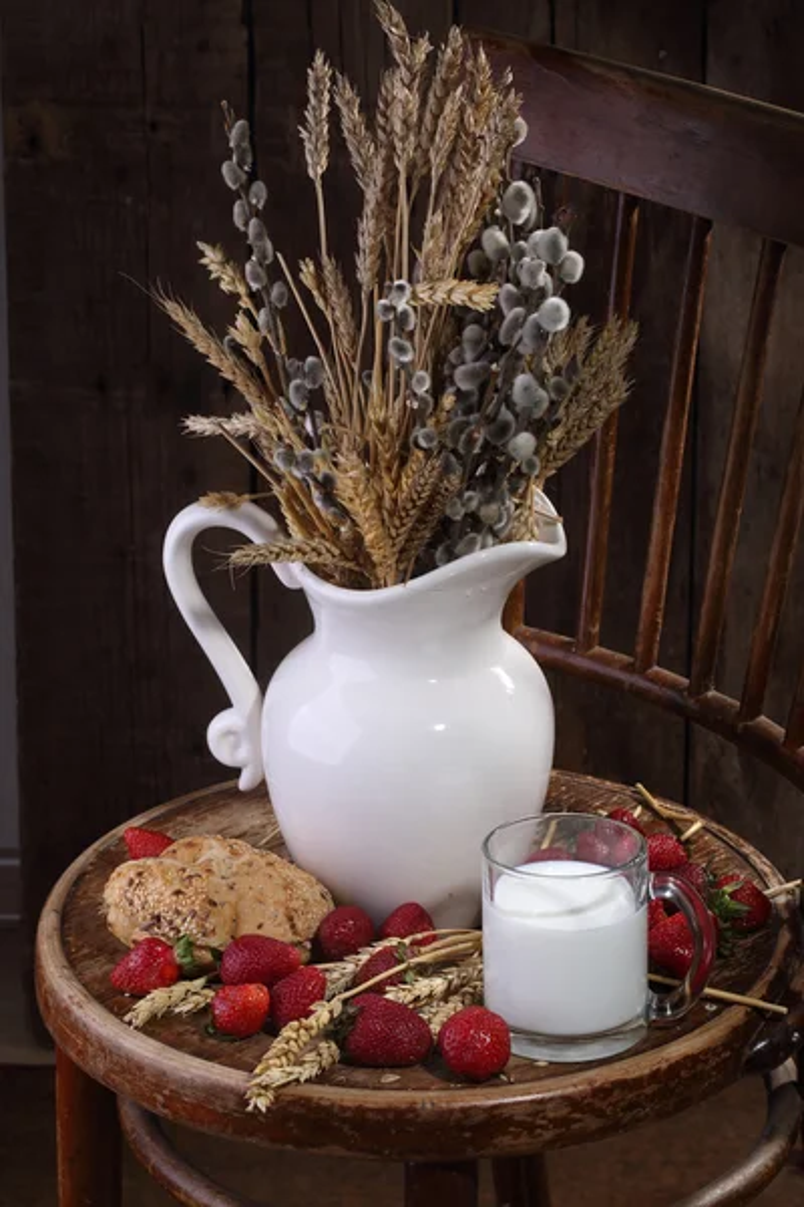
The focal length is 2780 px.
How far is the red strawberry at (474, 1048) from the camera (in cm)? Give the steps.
Endpoints: (473, 1005), (473, 1082)
Actual size ≈ 3.3 cm
Size in pixels = 1082 - 1005 = 77 px
Depth = focal length × actual size / size in pixels = 2780 × 3.3 / 77 = 119.1 cm
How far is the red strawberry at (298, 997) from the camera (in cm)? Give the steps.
Endpoints: (270, 1016), (326, 978)
Actual size ≈ 3.0 cm
Size in pixels = √((326 - 270)² + (1016 - 978)²) = 68 px
Depth = focal length × actual size / size in pixels = 2780 × 3.0 / 68 = 122.6 cm
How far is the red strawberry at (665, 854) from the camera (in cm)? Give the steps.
Endpoints: (648, 852), (687, 852)
Actual size ≈ 2.0 cm
Size in pixels = 687 - 648 = 39 px
Depth = focal length × actual size / size in pixels = 2780 × 2.0 / 39 = 142.6 cm
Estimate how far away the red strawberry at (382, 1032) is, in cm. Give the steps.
Endpoints: (343, 1039), (432, 1039)
Actual size ≈ 3.9 cm
Size in pixels = 432 - 343 = 89 px
Depth = focal length × actual size / size in pixels = 2780 × 3.9 / 89 = 121.8 cm
